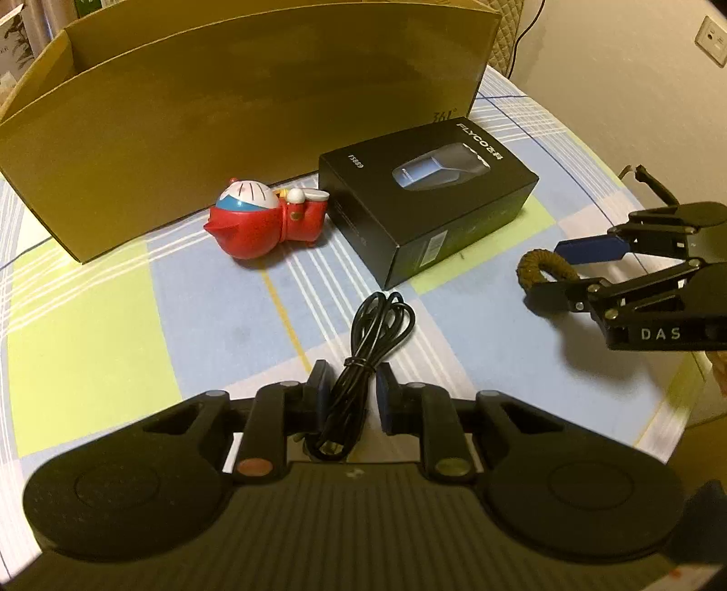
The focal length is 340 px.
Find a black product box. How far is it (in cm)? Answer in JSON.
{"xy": [412, 196], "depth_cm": 17.6}
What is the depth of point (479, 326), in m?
0.191
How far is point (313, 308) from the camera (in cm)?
18.8
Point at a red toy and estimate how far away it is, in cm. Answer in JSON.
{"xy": [251, 216], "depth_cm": 16.7}
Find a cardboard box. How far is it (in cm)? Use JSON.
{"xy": [150, 101], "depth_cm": 12.7}
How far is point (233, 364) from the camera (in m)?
0.169
